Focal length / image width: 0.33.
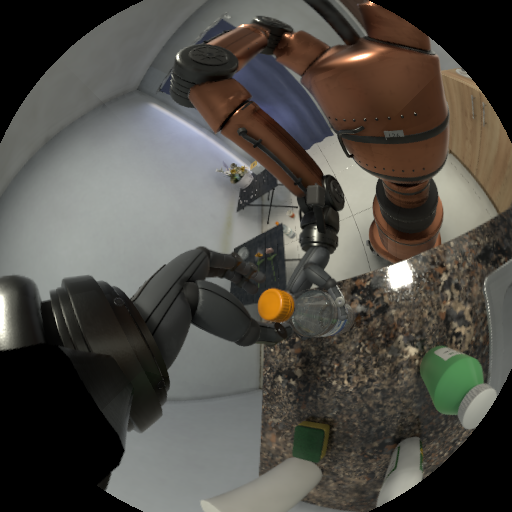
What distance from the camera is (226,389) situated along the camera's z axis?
40.68 inches

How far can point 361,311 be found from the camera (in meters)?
0.258

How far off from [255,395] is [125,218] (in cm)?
169.2

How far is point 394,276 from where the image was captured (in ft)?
0.760

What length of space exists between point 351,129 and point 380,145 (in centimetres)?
7.5

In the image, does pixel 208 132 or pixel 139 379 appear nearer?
pixel 139 379

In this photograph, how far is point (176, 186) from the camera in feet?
4.359

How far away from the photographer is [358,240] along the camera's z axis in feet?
3.798

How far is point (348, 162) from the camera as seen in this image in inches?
56.89

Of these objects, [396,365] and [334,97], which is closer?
[396,365]

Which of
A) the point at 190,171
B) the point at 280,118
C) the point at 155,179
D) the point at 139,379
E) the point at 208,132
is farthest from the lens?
the point at 208,132

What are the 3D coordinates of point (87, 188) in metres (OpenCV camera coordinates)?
(-1.207, -0.484, 0.699)

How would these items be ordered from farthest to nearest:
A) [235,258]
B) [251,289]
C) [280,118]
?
[280,118]
[251,289]
[235,258]

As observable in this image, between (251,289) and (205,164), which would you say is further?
(205,164)

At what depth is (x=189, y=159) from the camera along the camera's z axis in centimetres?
153.8

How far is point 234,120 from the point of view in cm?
16.4

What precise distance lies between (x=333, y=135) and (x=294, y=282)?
2.491 meters

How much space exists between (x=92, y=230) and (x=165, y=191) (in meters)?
0.704

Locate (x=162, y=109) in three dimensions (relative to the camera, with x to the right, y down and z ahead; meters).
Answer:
(-1.254, -1.964, 1.394)

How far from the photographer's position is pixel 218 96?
0.464 ft

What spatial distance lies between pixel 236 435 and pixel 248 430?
8.1cm

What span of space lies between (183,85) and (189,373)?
4.430 ft

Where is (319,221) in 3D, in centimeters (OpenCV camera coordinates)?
(8.7, -4.7, 21.5)
